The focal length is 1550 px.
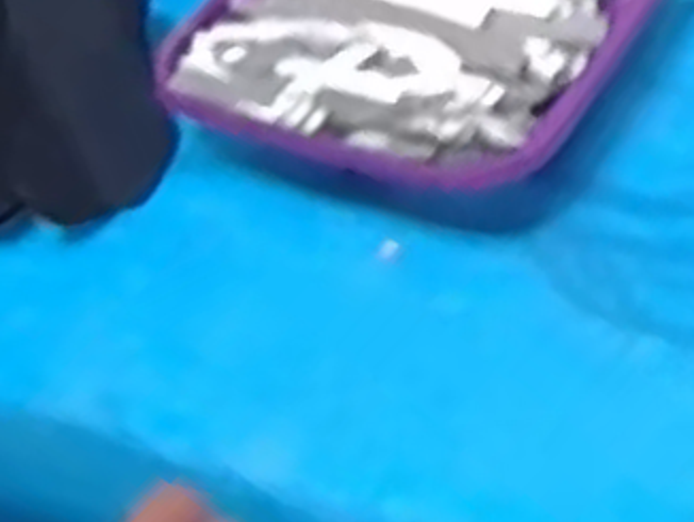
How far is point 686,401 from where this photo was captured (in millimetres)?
533

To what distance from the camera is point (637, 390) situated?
0.541 metres

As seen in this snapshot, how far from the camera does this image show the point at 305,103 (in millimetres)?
614

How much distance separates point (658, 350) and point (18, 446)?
0.778ft

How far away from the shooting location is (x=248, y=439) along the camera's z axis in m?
0.555

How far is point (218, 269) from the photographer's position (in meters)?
0.610

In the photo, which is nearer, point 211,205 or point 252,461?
point 252,461

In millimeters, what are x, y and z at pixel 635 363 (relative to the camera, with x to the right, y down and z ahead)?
(102, 36, 549)

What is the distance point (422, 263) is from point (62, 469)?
15.2 centimetres

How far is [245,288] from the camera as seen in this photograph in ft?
1.963

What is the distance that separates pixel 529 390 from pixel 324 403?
0.239 ft

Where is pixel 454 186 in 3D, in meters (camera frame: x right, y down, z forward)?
(0.042, -0.029, 0.605)

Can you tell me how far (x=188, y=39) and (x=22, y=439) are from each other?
18.4cm

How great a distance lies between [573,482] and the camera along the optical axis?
0.516 meters

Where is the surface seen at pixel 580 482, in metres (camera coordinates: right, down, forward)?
(0.077, 0.073, 0.515)

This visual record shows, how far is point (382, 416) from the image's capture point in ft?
1.803

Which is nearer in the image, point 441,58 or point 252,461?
point 252,461

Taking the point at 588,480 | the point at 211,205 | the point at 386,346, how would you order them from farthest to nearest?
the point at 211,205 > the point at 386,346 > the point at 588,480

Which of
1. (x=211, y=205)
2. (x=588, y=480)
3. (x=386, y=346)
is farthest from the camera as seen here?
(x=211, y=205)

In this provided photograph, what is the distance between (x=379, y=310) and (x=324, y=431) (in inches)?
2.18

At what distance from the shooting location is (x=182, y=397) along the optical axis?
22.70 inches
